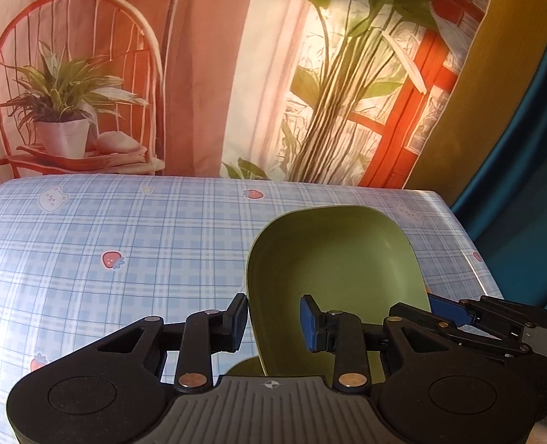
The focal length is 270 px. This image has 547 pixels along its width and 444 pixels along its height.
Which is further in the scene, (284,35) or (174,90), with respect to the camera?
(174,90)

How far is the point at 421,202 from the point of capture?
51.1cm

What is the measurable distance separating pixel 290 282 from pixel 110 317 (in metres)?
0.197

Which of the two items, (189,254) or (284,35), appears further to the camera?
(284,35)

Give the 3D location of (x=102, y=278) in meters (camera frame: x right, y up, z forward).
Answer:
(-0.193, -0.062, 0.258)

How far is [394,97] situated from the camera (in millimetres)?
414

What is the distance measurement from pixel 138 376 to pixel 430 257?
453mm

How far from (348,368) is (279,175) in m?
0.496

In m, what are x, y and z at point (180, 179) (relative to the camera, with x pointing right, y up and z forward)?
(-0.149, 0.069, 0.415)

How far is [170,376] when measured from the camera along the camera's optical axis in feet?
0.689

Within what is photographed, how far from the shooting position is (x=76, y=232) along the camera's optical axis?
0.288 meters

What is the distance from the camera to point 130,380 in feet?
0.173

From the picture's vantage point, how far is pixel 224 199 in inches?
15.43

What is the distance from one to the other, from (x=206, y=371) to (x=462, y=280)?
1.547 ft

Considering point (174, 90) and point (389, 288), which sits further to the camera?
point (174, 90)

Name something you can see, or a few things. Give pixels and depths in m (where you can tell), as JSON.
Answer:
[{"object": "square green bowl", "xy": [336, 267], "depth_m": 0.187}, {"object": "flat green plate", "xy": [244, 368]}, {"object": "blue checked table", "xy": [132, 245], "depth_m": 0.299}]

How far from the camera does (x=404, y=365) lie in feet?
0.199

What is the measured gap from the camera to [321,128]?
0.464 m
